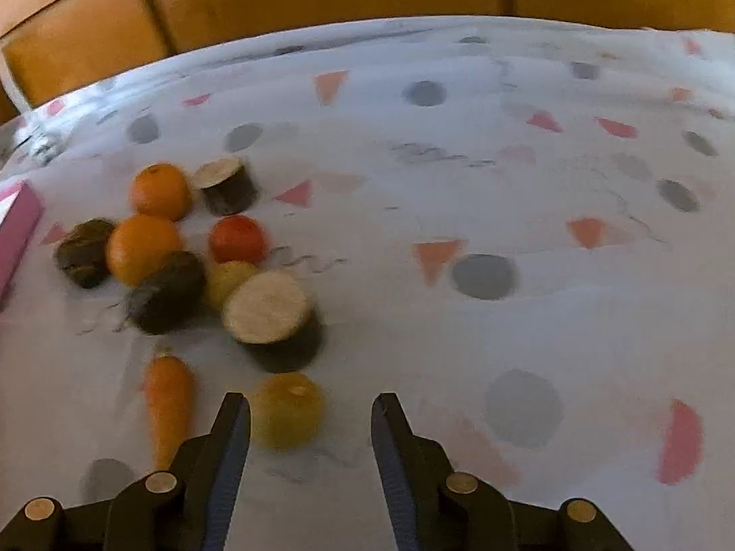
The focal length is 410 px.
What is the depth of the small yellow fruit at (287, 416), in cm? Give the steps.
Physical size ≈ 2.7 cm
Edges: (281, 373), (293, 450)
Apparent size = √((293 - 281)² + (450 - 373)²) = 78 px
Distance from the camera = focal length × physical size / apparent size = 410 × 2.7 / 78 = 14.2 cm
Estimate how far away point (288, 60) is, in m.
0.361
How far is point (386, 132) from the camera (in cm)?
25.8
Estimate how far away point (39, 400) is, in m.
0.176
